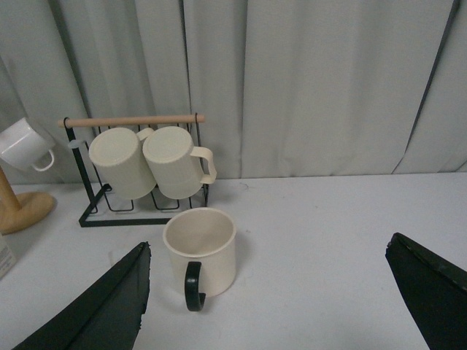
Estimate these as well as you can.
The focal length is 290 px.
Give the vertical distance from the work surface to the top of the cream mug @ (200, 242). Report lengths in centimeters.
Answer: approximately 8.7 centimeters
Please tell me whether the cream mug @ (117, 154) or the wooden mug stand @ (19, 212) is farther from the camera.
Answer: the wooden mug stand
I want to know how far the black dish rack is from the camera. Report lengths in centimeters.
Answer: approximately 48.9 centimeters
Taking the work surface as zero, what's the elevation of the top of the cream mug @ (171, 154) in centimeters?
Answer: approximately 17.1 centimeters
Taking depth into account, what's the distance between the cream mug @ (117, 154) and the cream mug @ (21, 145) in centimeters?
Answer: approximately 19.6 centimeters
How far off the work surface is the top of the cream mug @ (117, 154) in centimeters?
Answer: approximately 17.2 centimeters
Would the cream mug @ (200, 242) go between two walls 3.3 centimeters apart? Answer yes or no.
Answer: no
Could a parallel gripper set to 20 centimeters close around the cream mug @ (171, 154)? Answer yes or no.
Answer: yes
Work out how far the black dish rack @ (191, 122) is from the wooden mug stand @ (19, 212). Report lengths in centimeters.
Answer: approximately 37.5 centimeters
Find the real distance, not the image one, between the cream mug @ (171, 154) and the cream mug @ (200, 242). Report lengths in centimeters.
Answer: approximately 14.3 centimeters
